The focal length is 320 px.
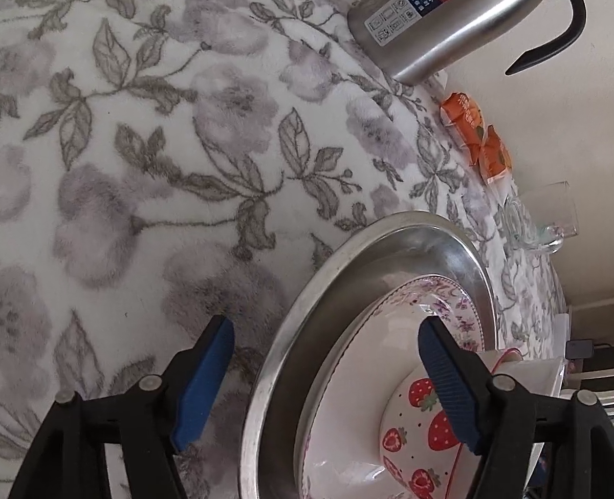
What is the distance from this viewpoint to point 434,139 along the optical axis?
0.992 feet

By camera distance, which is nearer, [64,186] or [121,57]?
[64,186]

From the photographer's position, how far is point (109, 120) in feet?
0.477

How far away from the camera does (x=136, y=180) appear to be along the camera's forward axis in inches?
5.98

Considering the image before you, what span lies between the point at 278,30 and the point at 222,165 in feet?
0.473

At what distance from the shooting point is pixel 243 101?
196 mm

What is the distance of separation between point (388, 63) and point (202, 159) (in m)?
0.243

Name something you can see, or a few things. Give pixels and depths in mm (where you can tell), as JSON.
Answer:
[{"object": "steel basin", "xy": [376, 256]}, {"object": "strawberry-printed bowl", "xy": [420, 419]}, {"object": "floral plate", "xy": [406, 311], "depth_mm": 179}, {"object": "glass mug", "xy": [539, 220]}, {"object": "steel thermos jug", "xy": [453, 5], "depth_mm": 206}, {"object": "flower-patterned cloth", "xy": [119, 142], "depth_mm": 148}]

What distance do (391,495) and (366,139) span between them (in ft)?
0.939

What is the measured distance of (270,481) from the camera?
10.3 cm

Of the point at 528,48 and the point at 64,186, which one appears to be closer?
the point at 64,186

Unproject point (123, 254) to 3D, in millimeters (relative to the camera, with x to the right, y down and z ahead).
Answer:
(-95, 3, 143)

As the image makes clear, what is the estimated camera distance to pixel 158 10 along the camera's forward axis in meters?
0.161

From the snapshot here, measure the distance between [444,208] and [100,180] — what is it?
306 millimetres

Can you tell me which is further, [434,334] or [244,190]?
[244,190]

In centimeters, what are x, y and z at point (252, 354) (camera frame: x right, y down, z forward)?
(-3.2, 6.0, 17.2)

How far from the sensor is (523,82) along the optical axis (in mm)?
371

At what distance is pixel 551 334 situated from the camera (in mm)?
496
